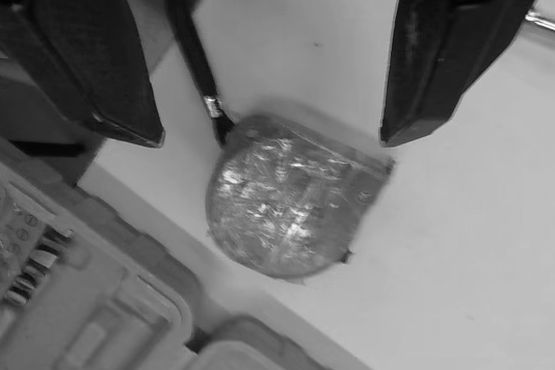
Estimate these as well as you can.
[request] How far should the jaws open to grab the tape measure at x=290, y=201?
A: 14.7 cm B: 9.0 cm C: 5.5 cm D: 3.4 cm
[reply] C
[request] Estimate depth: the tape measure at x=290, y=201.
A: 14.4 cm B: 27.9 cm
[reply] A
